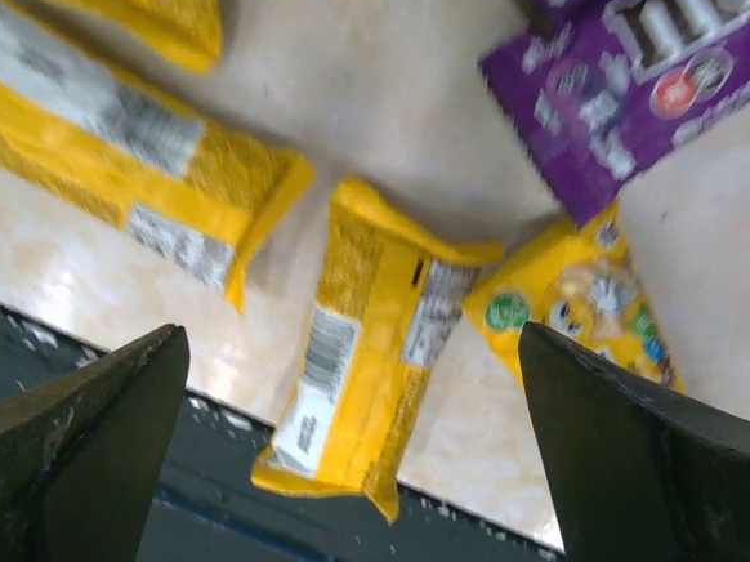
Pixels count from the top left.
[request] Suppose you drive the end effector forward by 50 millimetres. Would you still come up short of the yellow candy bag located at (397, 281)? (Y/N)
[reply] N
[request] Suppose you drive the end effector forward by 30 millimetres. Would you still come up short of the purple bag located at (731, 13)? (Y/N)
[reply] Y
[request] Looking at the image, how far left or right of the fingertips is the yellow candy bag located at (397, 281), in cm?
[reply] Best guess: 1.4 centimetres right.
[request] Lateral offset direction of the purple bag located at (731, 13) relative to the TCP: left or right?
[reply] Right, judging by the image.
